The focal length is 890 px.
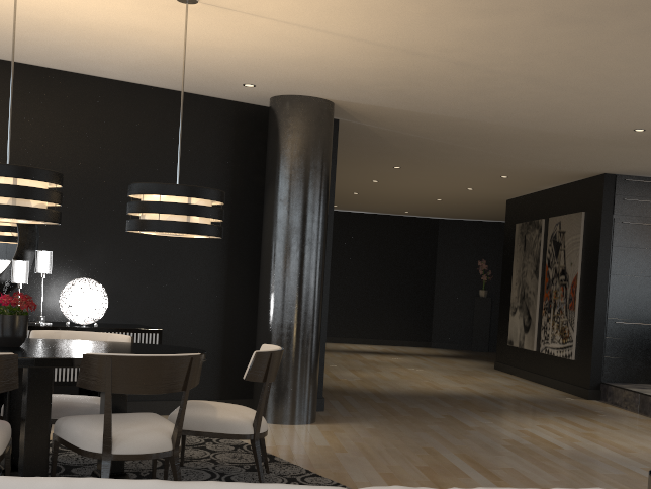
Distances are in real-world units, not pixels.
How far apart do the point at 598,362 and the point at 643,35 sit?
6133 mm

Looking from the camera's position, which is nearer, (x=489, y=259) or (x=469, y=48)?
(x=469, y=48)

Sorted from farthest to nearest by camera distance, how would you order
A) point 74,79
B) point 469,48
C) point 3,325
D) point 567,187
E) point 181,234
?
point 567,187
point 74,79
point 469,48
point 181,234
point 3,325

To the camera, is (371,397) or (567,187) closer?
(371,397)

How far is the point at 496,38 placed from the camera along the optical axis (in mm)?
5481

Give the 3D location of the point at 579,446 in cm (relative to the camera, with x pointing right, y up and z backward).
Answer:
(207, -164, -704)

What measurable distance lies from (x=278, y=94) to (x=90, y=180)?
1.68m

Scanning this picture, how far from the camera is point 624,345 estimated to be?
1056 cm

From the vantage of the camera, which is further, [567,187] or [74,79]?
[567,187]

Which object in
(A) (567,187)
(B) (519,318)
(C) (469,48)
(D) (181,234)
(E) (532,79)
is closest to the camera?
(D) (181,234)

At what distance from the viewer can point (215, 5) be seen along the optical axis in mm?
5275

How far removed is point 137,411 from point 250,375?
2878 mm

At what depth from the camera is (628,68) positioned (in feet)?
19.4

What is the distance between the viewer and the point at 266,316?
7.52 metres

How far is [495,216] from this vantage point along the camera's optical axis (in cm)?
1739

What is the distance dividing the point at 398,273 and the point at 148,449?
14.5m

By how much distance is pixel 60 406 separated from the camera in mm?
5069

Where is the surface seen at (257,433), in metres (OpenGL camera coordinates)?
(-0.39, -1.07, -5.02)

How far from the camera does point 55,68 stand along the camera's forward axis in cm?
723

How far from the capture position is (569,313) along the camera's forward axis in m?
11.2

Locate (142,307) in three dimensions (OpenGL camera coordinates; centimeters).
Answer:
(-152, -53, -752)

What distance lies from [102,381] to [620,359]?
25.8 ft

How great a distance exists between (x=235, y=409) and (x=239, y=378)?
9.16ft
